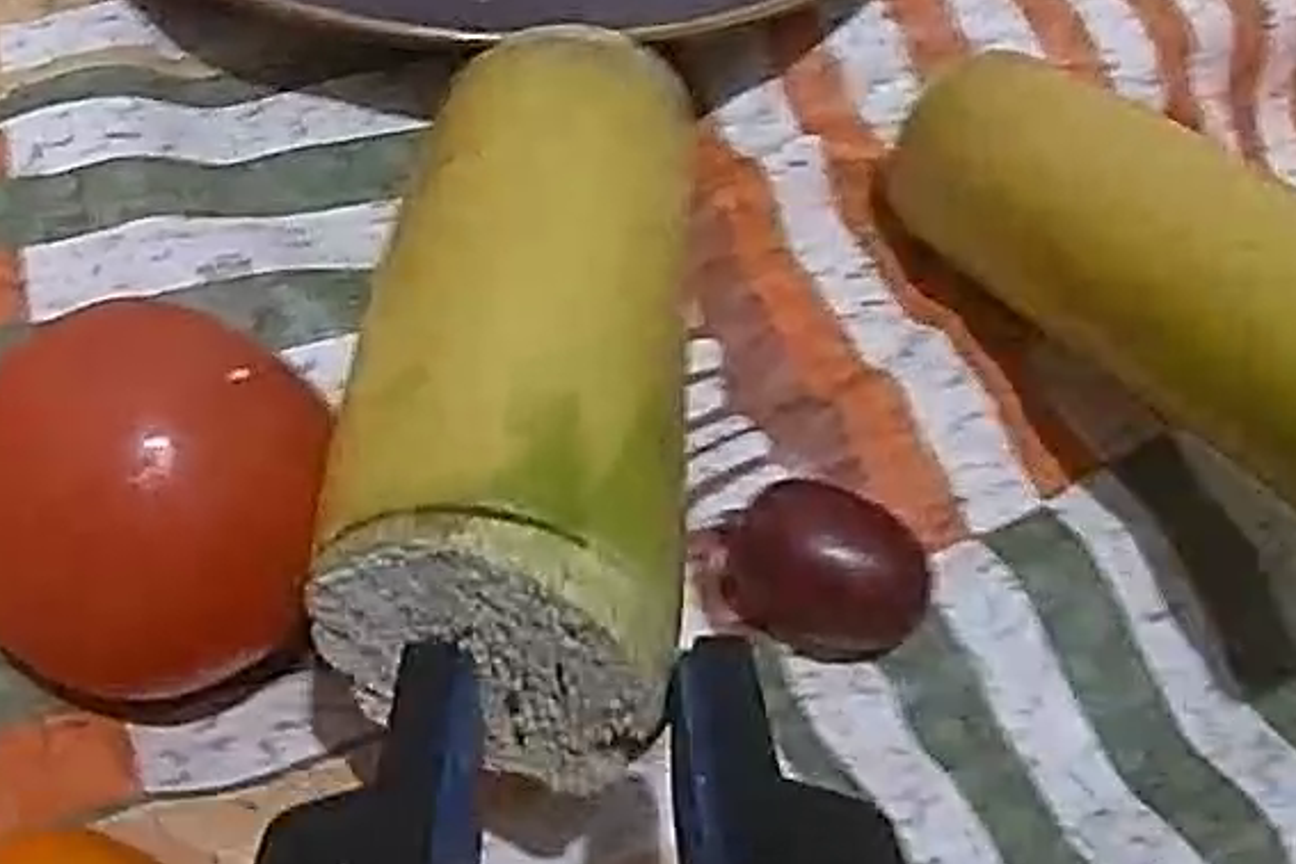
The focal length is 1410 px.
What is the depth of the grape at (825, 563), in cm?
18.1
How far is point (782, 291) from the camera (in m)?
0.213
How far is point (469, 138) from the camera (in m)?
0.170
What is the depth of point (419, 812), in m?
0.092
